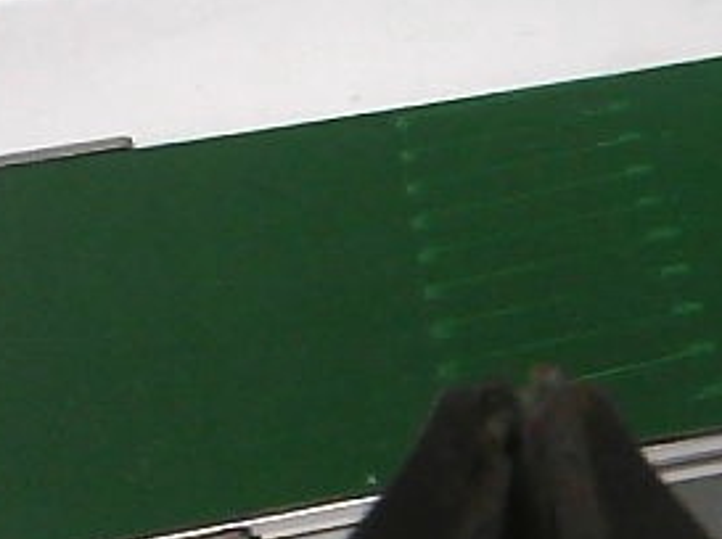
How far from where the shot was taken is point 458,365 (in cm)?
37.5

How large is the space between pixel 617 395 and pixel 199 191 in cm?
15.7

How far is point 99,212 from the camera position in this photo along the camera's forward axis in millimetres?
434

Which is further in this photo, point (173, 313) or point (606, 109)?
point (606, 109)

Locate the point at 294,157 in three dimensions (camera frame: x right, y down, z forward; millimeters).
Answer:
(-22, -38, 439)

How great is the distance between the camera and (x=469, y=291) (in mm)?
392

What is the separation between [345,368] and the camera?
0.38 metres

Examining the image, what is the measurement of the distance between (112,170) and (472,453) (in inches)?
14.15

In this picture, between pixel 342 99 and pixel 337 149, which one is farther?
pixel 342 99

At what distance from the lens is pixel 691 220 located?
397 mm

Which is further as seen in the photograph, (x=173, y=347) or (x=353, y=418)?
(x=173, y=347)

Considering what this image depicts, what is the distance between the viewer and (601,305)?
1.253 feet

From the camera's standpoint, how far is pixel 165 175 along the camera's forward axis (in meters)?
0.44

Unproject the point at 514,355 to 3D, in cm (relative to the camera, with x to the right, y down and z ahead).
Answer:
(4.4, 2.5, 37.5)

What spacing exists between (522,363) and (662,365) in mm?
40

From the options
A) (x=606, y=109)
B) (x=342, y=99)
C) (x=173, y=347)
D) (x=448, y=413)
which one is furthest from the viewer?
(x=342, y=99)

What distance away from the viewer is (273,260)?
412 millimetres

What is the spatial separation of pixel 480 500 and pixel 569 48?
0.48m

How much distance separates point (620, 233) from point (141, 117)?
0.807ft

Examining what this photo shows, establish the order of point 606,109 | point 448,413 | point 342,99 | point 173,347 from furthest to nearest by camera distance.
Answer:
point 342,99
point 606,109
point 173,347
point 448,413

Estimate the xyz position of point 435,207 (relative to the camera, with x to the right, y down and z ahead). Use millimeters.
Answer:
(24, -20, 416)

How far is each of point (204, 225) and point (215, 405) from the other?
0.07 m

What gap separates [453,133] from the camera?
0.44 m
